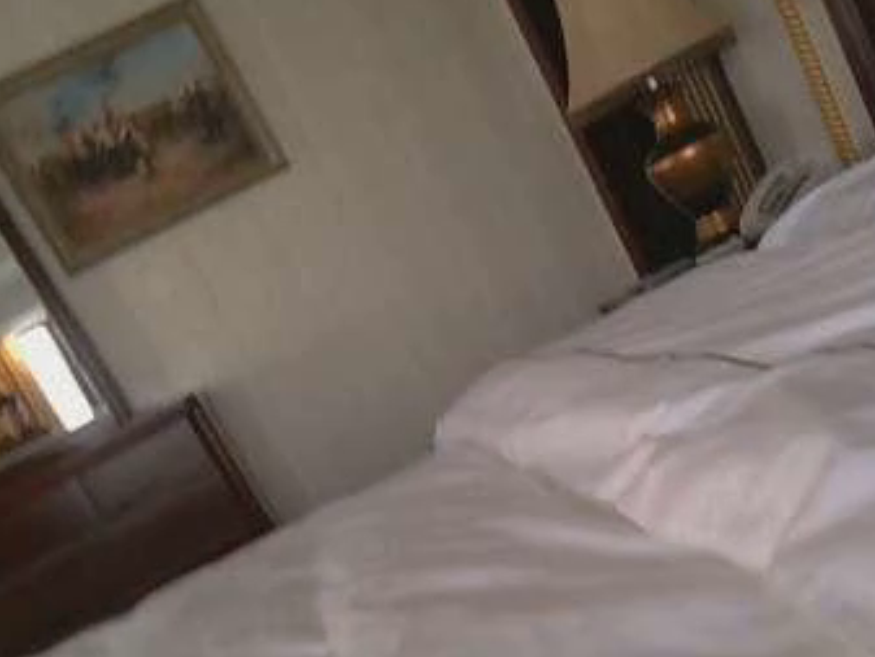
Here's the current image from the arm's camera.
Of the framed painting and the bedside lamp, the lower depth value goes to the bedside lamp.
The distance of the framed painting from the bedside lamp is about 6.2 feet.
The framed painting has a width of 2.6 feet.
